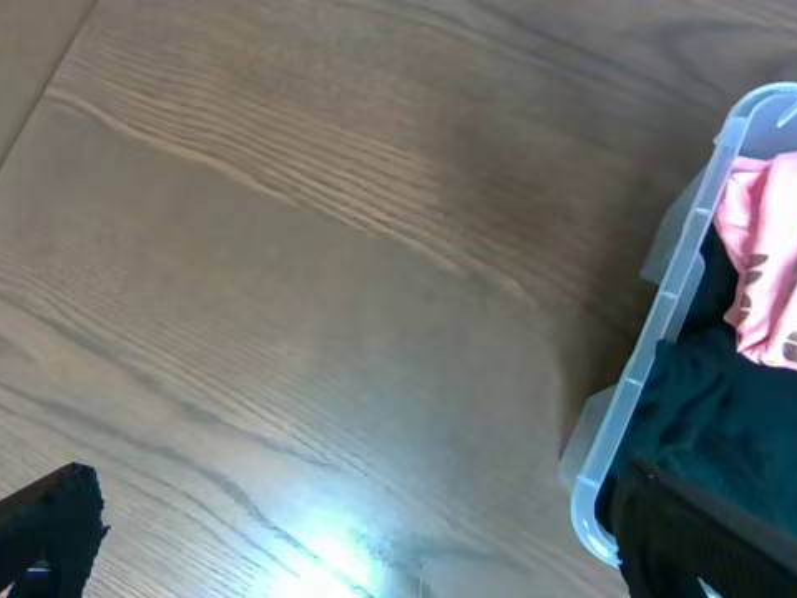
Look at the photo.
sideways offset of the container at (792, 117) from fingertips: 26 centimetres right
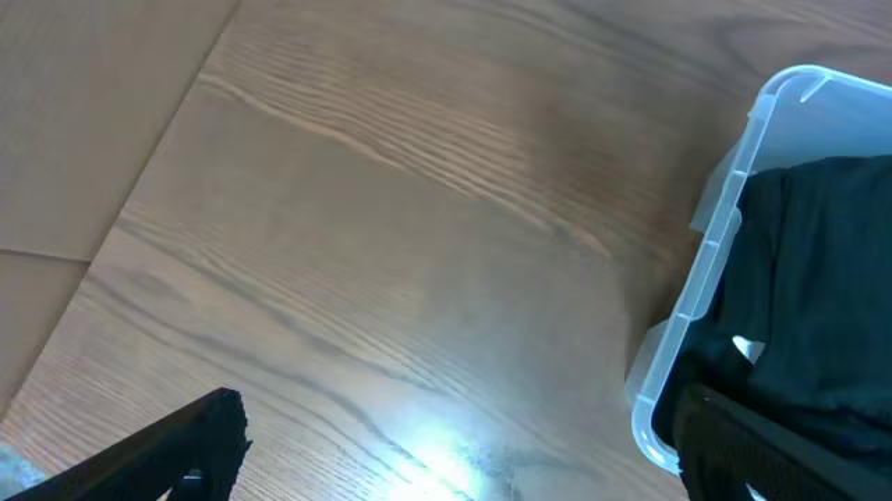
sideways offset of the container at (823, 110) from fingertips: 27 centimetres right
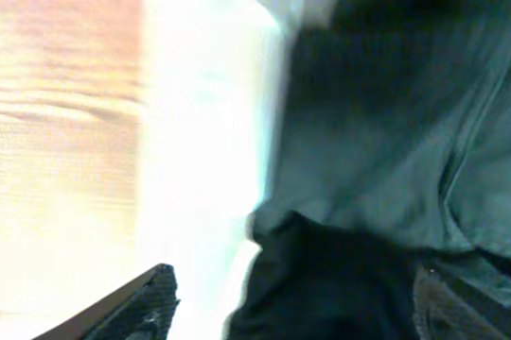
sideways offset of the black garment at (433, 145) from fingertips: 11 centimetres right
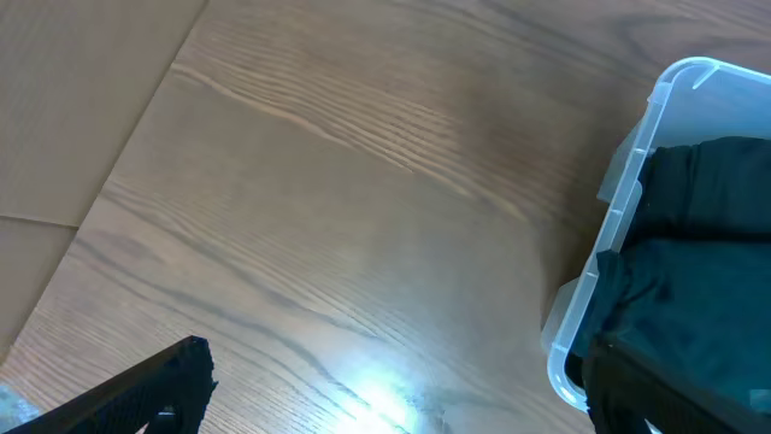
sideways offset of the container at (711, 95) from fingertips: 27 centimetres right
